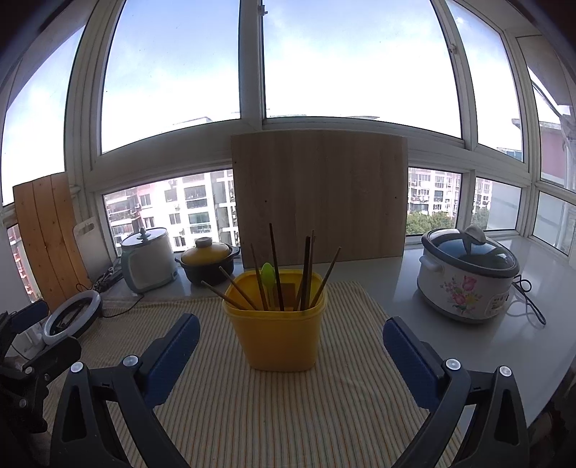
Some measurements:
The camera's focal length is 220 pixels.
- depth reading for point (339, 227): 67.2 cm.
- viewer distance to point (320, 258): 70.3 cm.
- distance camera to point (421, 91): 60.0 cm.
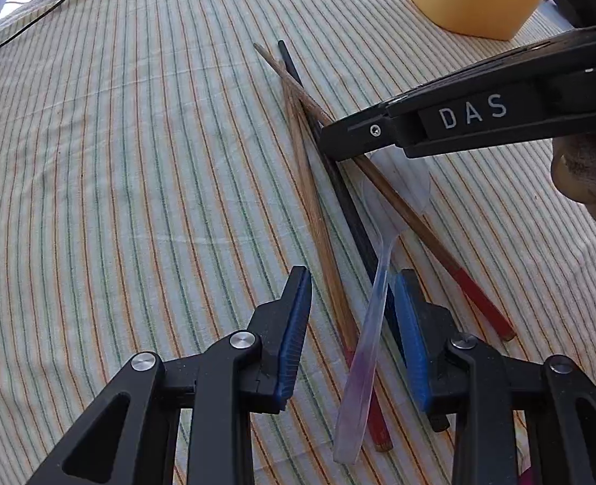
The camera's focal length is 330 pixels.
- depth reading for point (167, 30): 20.0 cm.
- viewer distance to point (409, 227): 16.0 cm.
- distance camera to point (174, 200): 15.4 cm.
